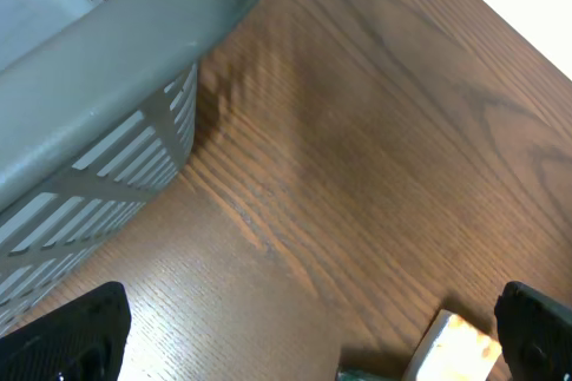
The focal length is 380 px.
Prompt: how do i move the hand so it points straight at the grey basket at (61, 120), left/right and up/down
A) right by 0.05 m and up by 0.05 m
B) left by 0.05 m and up by 0.05 m
C) left by 0.05 m and down by 0.05 m
D) right by 0.05 m and down by 0.05 m
Response: B

